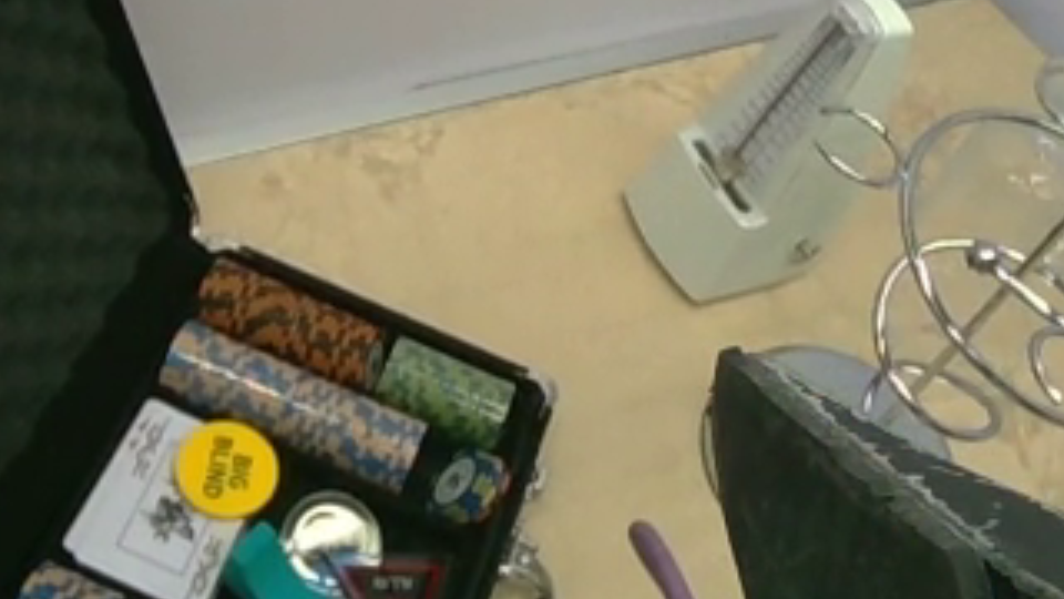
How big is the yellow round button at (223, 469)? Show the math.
Actual size ≈ 4.8 cm
Endpoints: (177, 469), (277, 469)
Size in pixels = 277 - 177 = 100 px
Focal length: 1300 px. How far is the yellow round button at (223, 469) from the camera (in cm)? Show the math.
Depth = focal length * actual size / size in pixels = 1300 * 4.8 / 100 = 62.4 cm
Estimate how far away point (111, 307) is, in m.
0.657
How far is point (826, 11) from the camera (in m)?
0.703
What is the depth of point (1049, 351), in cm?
83.4
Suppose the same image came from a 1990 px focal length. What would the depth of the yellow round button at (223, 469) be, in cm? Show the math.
Depth = focal length * actual size / size in pixels = 1990 * 4.8 / 100 = 95.5 cm
